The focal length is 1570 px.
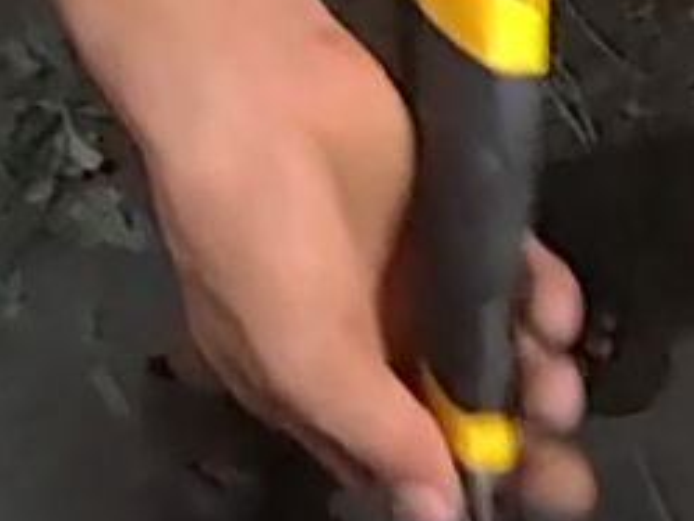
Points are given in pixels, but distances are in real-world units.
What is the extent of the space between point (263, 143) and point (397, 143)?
3.5 cm

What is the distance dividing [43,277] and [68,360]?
0.078m

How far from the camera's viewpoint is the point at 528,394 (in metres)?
0.380

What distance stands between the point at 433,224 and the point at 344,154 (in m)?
0.029

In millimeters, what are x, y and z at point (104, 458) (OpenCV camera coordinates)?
(-185, 152, 1220)

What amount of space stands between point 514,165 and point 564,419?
63mm

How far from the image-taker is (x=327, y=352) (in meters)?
0.374

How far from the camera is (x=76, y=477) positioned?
4.004ft

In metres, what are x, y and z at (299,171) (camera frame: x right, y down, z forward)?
(-0.011, -0.021, 0.376)

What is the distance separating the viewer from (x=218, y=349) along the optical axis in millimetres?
391

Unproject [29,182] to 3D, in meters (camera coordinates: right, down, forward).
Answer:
(-0.260, -0.064, 1.315)

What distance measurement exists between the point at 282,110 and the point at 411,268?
0.177ft

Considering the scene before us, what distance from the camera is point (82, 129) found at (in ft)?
4.320

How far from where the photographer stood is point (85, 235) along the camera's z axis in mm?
1307

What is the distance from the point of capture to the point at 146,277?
1268 millimetres

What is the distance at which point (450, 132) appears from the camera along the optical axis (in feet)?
1.249

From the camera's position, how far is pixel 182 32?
0.378 m

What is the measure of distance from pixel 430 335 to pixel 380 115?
5.7cm
